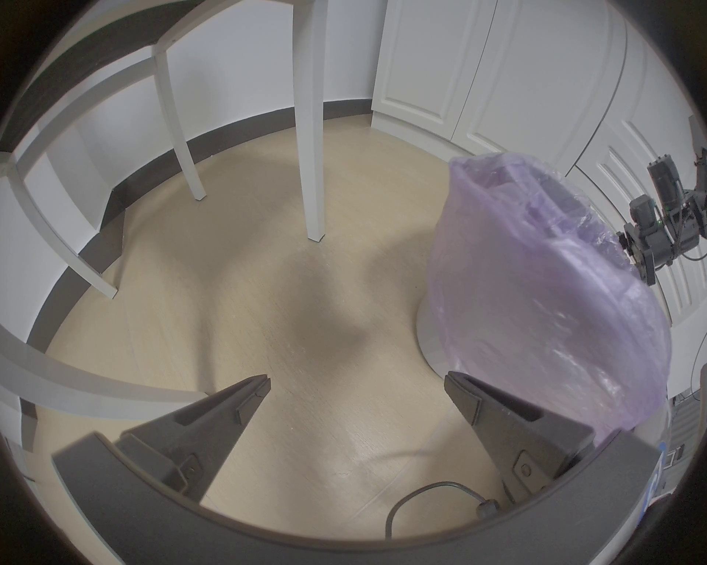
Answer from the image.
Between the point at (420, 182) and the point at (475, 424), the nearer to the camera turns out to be the point at (475, 424).
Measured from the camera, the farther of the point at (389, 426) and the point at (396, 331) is the point at (396, 331).
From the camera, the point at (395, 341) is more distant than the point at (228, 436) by 22.1 centimetres.
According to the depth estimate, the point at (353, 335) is 27.5 centimetres from the camera.
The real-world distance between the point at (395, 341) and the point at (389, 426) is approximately 12.0 centimetres.
